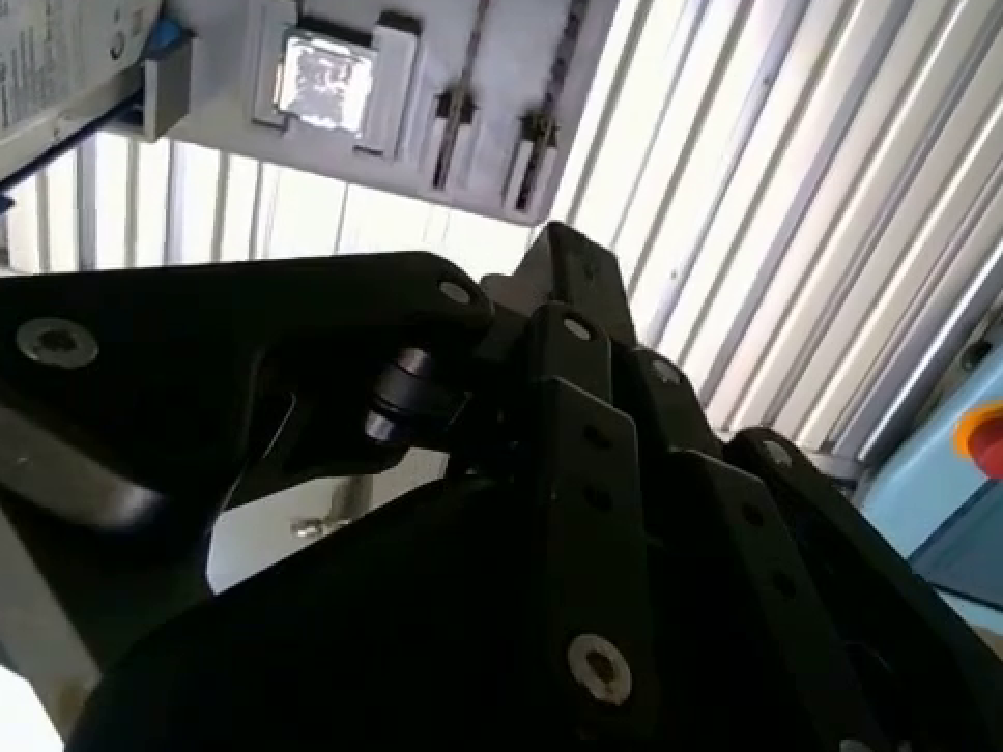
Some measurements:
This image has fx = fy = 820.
Operator: teleop here, will the square silver CPU chip fit between the pads at 1.6 cm open? Return JSON.
Robot: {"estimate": false}
Operator: whats closer to the camera the red button or the square silver CPU chip
Return JSON.
Robot: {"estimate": "square silver CPU chip"}
